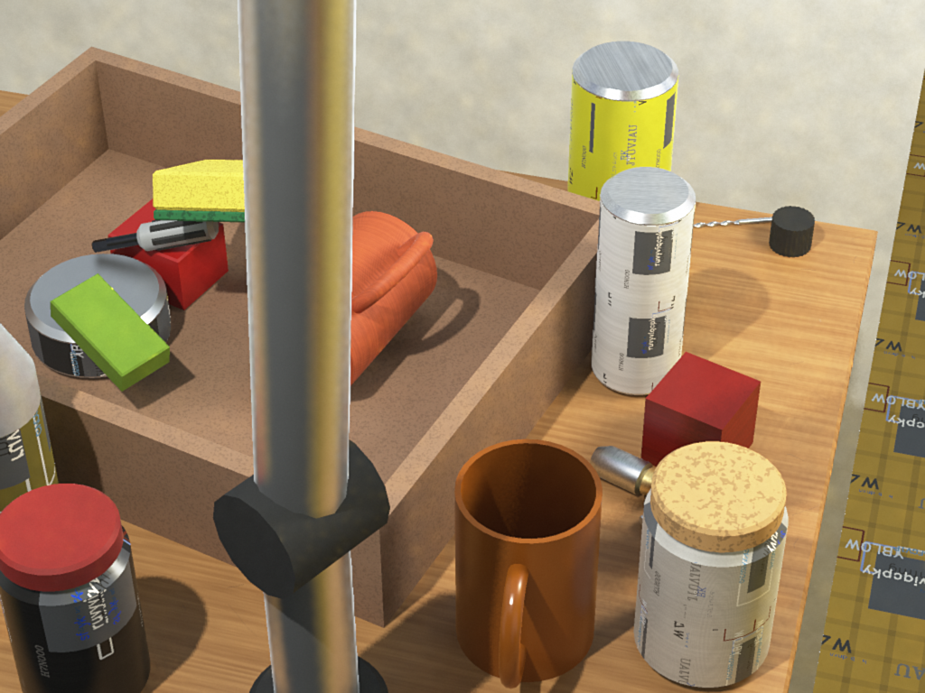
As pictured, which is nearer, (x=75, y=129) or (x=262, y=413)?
(x=262, y=413)

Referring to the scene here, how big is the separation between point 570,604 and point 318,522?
0.595ft

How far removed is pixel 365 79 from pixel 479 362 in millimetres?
576

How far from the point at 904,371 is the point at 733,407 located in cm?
144.2

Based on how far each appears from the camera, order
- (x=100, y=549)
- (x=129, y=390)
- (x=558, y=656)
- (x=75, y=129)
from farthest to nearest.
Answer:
(x=75, y=129)
(x=129, y=390)
(x=558, y=656)
(x=100, y=549)

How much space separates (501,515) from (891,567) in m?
1.292

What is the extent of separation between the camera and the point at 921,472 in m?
2.292

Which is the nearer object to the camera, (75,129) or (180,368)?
(180,368)

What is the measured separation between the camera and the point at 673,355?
3.662ft

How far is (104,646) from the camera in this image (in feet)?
2.991

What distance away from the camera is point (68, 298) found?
110.7 cm

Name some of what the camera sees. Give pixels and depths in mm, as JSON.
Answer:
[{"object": "jar", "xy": [71, 594], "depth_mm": 885}, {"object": "can", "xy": [620, 114], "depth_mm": 1165}]

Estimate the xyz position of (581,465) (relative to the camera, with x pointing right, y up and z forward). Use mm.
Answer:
(59, -59, 942)

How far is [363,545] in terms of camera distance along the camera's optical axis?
95.9 centimetres

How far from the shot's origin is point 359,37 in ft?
5.370

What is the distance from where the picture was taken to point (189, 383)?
113.6 cm

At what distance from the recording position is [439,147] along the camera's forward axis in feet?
5.537

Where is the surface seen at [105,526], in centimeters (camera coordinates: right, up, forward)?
(-16.8, -8.5, 89.4)
